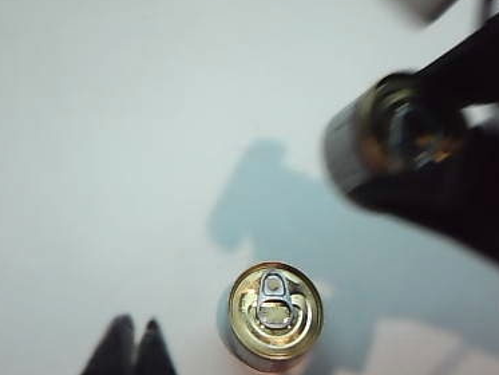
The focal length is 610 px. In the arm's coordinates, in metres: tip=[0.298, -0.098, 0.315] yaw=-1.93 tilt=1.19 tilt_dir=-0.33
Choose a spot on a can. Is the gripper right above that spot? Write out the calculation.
Can: at (274, 312)
Where the gripper would land: below the image
Offset right in the image: about 0.041 m
Offset up in the image: about 0.083 m
Image right, in the arm's axes = (cos(yaw), sin(yaw)) = (cos(-1.93), sin(-1.93)) = (-0.352, -0.936)
Image up, in the arm's axes = (-sin(yaw), cos(yaw)) = (0.936, -0.352)
Move = offset right * image right + offset up * image up = 0.041 * (-0.352, -0.936) + 0.083 * (0.936, -0.352) = (0.063, -0.068) m
Target = tip + move = (0.298, -0.098) + (0.063, -0.068) = (0.361, -0.166) m
Length of the move = sqrt(0.063^2 + (-0.068)^2) = 0.093 m
Lined up (within 0.02 m)? 0.093 >= 0.02, so no
